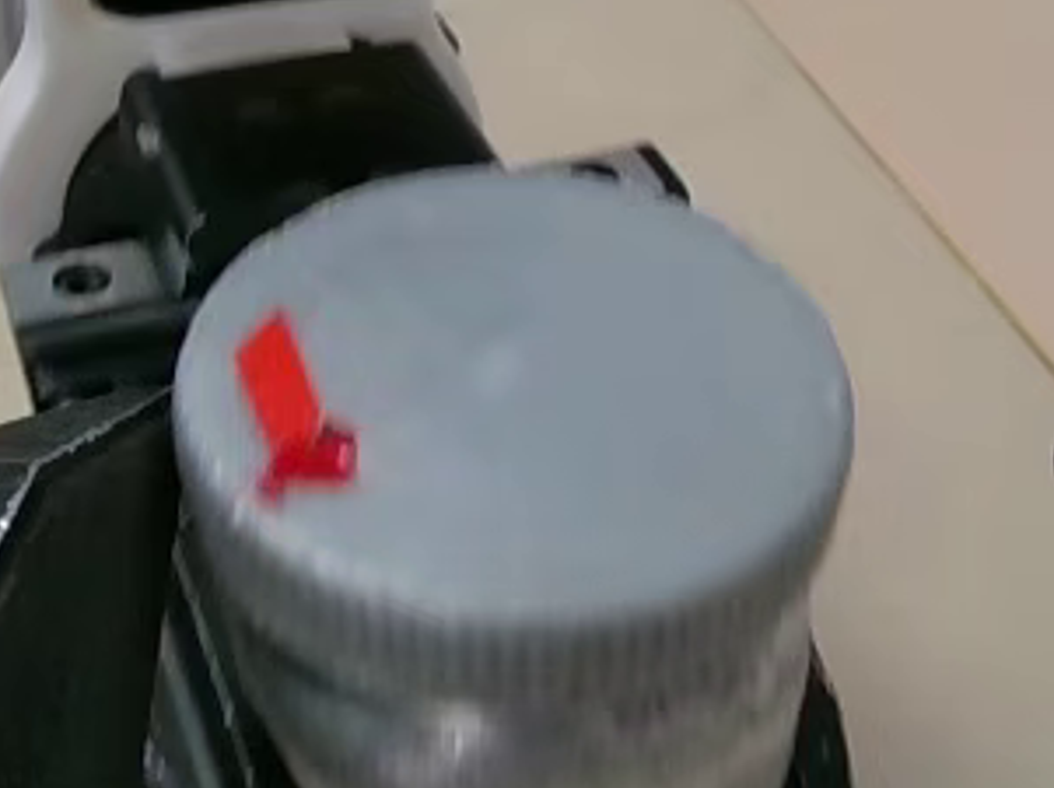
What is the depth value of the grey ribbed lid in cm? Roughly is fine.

about 9 centimetres

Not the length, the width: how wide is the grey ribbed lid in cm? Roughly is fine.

about 4 centimetres

